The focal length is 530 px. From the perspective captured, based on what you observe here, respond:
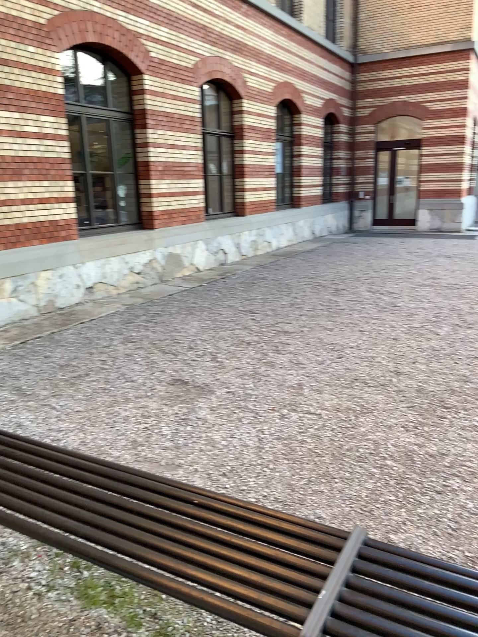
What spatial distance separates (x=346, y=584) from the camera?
5.15 ft

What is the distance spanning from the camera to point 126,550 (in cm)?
170

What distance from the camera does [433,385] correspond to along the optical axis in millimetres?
4215

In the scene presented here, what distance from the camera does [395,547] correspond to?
1709 mm

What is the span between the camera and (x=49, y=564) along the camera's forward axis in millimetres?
2354

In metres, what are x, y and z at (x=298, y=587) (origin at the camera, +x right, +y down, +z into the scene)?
(0.18, 0.81, 1.55)

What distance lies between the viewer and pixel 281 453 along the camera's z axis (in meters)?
3.30

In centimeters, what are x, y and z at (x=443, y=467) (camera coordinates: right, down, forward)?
(118, 90, 305)

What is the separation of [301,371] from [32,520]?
3064 millimetres

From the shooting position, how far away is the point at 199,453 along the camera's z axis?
3334mm

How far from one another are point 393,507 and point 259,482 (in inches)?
28.8

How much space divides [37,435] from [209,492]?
1959mm

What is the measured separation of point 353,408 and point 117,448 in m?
1.71

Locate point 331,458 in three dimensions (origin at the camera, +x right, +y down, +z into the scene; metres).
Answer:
(0.57, 0.89, 3.21)

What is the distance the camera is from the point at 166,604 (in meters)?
2.10

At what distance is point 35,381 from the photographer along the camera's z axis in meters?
4.54

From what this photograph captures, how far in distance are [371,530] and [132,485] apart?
47.2 inches
